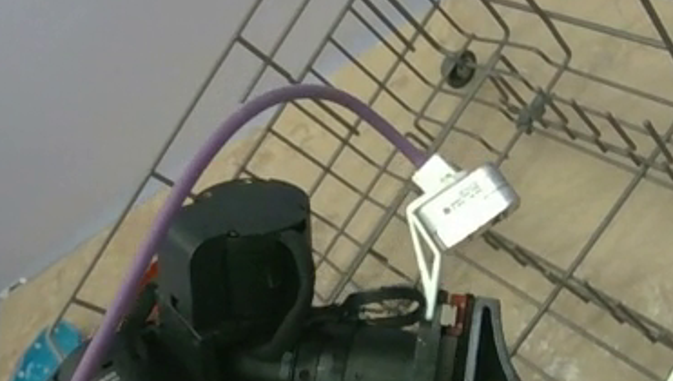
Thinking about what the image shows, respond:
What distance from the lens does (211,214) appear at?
1.143 feet

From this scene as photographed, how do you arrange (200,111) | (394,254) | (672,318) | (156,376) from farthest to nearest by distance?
(200,111)
(394,254)
(672,318)
(156,376)

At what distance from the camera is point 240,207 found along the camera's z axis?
0.357m

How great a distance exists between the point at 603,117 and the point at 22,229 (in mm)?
756

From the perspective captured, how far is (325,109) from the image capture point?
82.2 centimetres

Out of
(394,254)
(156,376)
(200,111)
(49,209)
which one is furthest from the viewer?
(49,209)

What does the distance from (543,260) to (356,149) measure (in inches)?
9.44

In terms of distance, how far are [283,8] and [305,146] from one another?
0.143 metres

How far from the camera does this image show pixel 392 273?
0.703 metres

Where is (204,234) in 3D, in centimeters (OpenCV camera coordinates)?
(-5.7, 1.9, 33.5)

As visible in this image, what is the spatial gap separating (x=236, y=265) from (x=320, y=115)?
0.528 m

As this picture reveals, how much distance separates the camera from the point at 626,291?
0.586 meters

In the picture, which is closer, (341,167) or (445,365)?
(445,365)

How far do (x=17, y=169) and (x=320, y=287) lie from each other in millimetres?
445

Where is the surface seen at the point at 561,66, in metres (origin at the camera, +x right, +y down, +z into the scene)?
(0.183, -0.101, 0.686)

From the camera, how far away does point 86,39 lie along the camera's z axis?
2.691 feet

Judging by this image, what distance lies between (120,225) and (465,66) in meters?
0.483

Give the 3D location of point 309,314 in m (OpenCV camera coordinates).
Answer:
(-0.013, 0.059, 0.369)

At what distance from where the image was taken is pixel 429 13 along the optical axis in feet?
2.654

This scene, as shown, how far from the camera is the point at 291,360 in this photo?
367 millimetres

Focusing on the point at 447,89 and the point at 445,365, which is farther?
the point at 447,89

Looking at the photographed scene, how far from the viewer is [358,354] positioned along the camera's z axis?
1.194 ft
